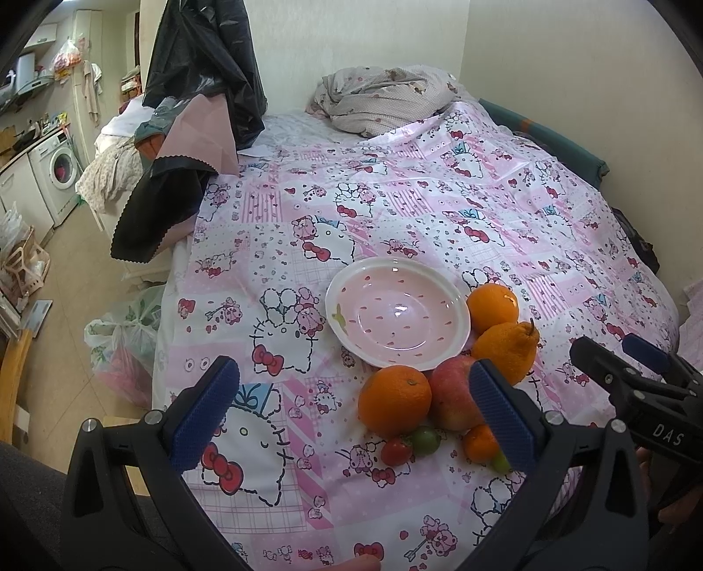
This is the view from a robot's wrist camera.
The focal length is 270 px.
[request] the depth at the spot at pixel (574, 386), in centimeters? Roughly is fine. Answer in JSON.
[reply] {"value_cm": 28}
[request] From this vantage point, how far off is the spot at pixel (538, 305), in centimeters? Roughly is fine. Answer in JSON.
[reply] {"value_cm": 39}
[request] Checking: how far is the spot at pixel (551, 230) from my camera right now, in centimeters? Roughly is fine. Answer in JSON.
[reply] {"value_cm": 57}
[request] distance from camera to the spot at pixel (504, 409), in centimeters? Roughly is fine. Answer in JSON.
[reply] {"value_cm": 8}
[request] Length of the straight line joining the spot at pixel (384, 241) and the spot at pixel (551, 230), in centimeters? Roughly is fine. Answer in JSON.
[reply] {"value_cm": 48}
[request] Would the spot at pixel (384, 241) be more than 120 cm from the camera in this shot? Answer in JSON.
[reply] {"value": false}
